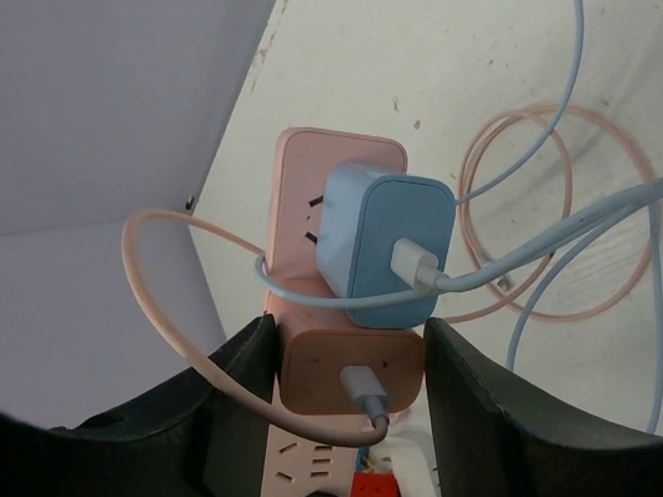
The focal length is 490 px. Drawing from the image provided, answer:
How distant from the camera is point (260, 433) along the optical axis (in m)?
0.116

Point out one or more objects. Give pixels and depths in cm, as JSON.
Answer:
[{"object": "light blue plug", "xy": [383, 245], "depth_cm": 12.9}, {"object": "pink plug", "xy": [346, 370], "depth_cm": 13.2}, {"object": "long pink power strip", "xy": [321, 151], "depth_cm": 15.6}]

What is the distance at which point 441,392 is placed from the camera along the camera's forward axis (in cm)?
11.3

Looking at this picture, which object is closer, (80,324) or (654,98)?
(654,98)

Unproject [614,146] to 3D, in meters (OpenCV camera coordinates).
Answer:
(0.135, -0.049, 0.229)

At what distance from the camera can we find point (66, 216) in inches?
30.47

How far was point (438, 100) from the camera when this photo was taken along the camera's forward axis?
1.045 feet

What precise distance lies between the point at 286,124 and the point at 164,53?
16.4 cm

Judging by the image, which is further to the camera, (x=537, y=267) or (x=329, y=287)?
(x=537, y=267)

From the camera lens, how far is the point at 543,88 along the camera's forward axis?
0.836 ft

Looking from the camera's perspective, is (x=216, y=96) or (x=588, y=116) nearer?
(x=588, y=116)

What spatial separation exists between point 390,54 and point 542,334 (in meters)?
0.216

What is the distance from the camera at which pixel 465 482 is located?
89mm

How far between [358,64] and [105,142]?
1.328ft

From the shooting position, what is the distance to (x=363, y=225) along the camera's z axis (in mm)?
128

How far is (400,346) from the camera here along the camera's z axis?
13.4 centimetres

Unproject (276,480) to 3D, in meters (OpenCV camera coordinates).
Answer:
(-0.021, 0.090, 0.188)

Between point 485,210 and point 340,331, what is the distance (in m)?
0.201
